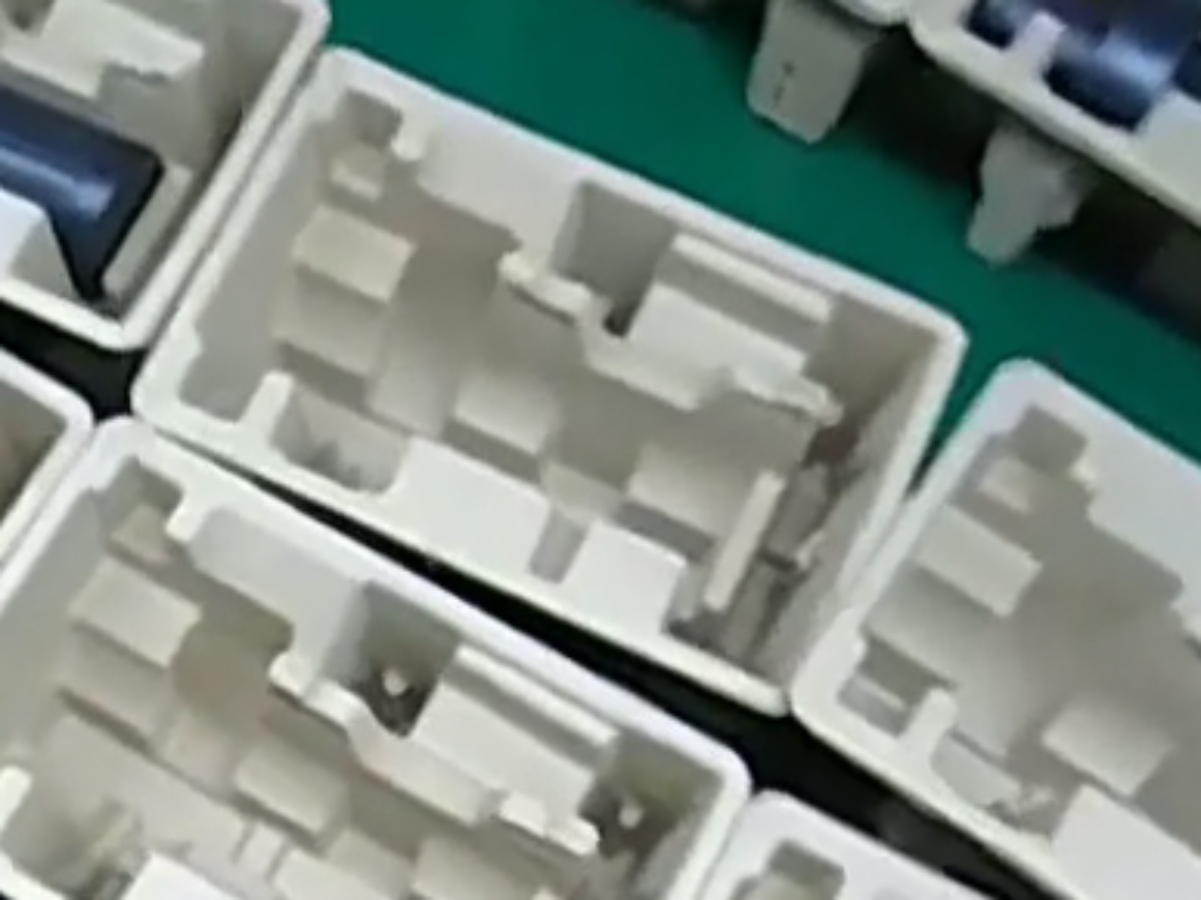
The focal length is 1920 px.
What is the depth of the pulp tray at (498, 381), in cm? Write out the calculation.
Endpoints: (225, 224), (885, 527)
Real size ~ 24.6 cm
Apparent size = sqrt((885 - 225)**2 + (527 - 224)**2) = 726 px
Distance = focal length * real size / apparent size = 1920 * 24.6 / 726 = 65.1 cm
